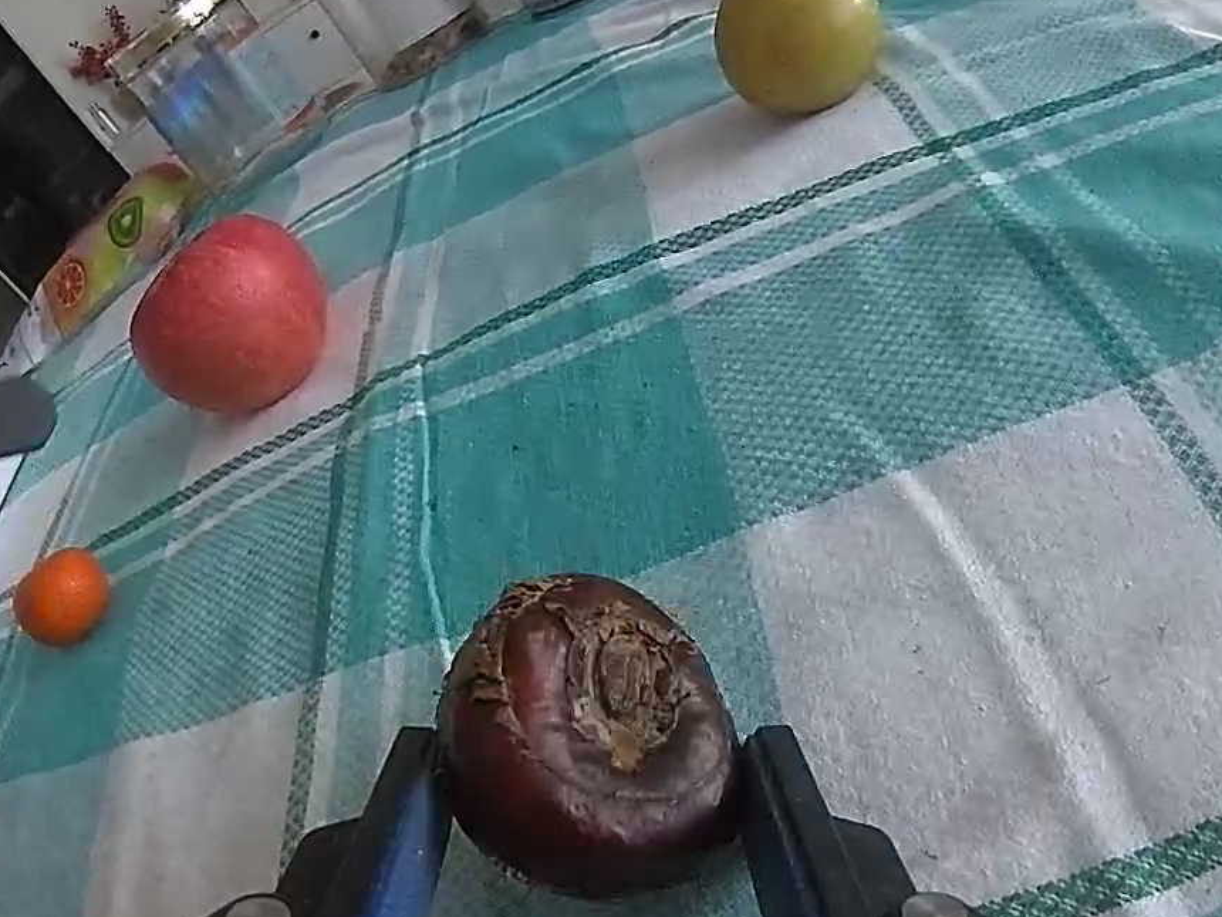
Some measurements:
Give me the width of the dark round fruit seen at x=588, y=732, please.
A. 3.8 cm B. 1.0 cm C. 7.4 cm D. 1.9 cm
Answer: A
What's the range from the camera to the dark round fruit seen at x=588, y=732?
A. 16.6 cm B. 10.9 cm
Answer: B
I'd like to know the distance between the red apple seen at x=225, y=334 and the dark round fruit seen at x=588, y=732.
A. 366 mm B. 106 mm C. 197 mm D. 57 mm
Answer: C
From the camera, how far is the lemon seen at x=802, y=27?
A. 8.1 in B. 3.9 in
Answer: A
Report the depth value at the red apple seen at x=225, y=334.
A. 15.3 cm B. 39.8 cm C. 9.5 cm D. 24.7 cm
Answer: D
